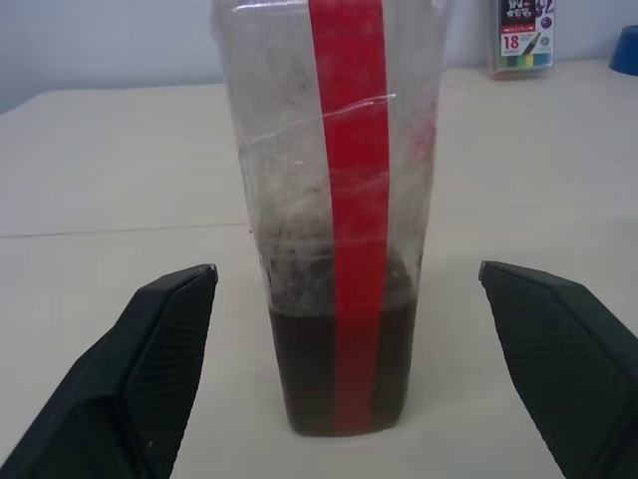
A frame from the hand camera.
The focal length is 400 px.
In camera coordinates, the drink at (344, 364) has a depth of 11.9 cm.
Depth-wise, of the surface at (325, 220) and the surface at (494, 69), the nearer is the surface at (325, 220).
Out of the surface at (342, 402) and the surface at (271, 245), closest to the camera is the surface at (271, 245).
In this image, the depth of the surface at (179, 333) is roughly 7.5 cm.
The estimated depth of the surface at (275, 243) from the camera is 9.8 cm.
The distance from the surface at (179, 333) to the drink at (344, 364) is 5.8 cm.
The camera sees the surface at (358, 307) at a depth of 10.8 cm.
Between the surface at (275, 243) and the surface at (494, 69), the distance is 50.8 cm.
